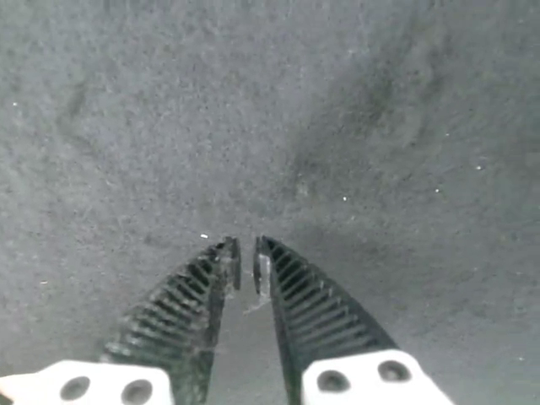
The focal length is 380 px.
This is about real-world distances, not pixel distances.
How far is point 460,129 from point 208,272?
0.303ft

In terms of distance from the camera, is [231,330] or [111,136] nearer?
[111,136]

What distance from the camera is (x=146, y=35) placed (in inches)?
4.54

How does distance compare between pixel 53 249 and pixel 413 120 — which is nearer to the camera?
pixel 413 120

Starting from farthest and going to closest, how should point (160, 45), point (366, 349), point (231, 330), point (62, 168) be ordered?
point (231, 330)
point (62, 168)
point (160, 45)
point (366, 349)

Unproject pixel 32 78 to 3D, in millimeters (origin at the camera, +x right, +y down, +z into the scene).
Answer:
(-80, -40, 123)

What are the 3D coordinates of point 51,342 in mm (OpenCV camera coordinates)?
(-111, 69, 187)

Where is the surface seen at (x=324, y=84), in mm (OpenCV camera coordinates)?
(14, -37, 120)

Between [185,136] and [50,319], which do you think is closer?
[185,136]

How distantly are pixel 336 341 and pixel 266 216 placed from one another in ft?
0.213

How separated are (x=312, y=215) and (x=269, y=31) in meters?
0.065

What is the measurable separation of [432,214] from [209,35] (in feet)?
0.324

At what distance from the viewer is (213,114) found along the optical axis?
126mm

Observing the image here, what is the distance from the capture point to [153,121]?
0.129 metres

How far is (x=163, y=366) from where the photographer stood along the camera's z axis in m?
0.083

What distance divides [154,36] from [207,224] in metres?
0.068

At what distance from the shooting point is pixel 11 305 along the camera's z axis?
176 mm

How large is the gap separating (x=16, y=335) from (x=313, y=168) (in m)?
0.168

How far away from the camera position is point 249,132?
129mm

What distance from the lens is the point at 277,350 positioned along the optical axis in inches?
7.20

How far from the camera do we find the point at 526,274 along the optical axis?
15.3 cm

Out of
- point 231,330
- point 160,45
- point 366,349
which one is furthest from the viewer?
point 231,330

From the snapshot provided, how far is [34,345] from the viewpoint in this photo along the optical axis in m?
0.188
